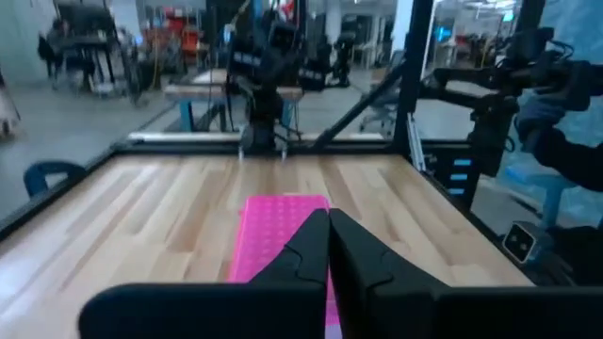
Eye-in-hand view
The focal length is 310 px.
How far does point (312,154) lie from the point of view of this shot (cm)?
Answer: 81 centimetres
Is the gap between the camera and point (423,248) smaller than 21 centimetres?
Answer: no
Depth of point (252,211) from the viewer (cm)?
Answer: 43 centimetres
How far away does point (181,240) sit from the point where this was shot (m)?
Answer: 0.46 metres
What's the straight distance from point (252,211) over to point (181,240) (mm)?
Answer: 132 millimetres
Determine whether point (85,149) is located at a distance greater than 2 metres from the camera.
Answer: yes
